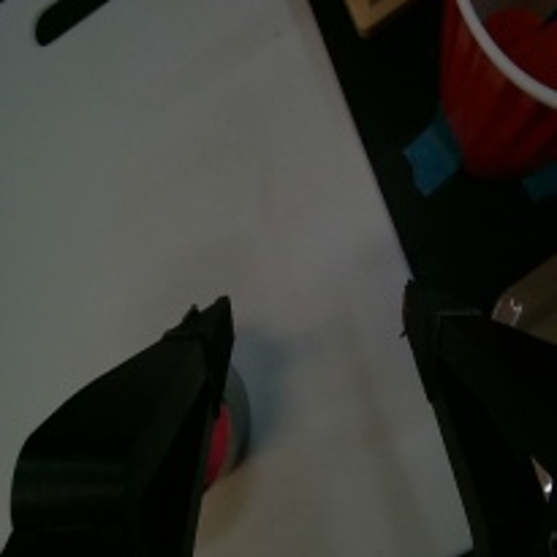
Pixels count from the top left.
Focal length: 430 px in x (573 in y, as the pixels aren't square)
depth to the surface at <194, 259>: 0.244 meters
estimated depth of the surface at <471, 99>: 0.156 meters
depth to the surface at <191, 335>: 0.115 meters
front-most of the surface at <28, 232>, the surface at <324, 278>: the surface at <324, 278>
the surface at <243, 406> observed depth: 0.220 meters
